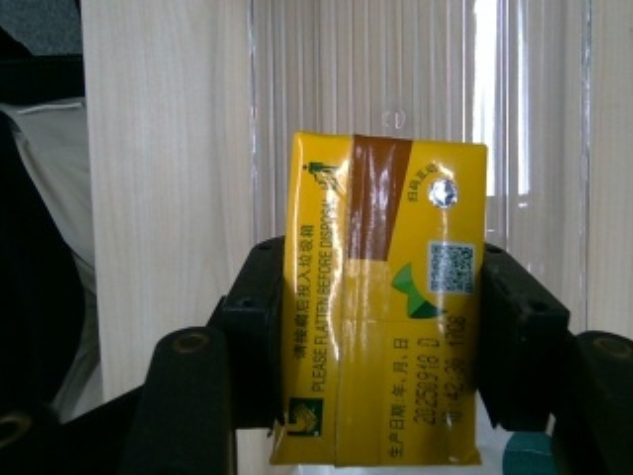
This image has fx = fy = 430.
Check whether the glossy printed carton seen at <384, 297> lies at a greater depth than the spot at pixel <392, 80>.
No
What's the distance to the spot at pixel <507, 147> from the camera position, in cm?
Around 26.7 cm.
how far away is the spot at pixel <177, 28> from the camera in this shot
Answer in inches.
I'd say 10.3 in.
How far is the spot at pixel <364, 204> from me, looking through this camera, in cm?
The spot at pixel <364, 204> sits about 7.1 cm away.
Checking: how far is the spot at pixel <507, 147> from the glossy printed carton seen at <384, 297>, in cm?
Around 23.5 cm.
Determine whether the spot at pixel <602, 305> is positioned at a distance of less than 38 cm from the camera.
Yes
